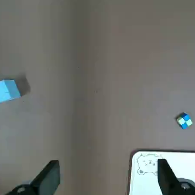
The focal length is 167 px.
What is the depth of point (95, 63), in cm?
56.7
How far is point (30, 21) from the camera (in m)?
0.534
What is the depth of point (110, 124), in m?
0.604
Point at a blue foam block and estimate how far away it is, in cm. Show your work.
Location: (3, 91)
Edges: (0, 81), (5, 101)
Apparent size = sqrt((5 - 0)**2 + (101 - 81)**2) = 21 px
True size ~ 6.4 cm
Depth = focal length * true size / apparent size = 167 * 6.4 / 21 = 50.9 cm
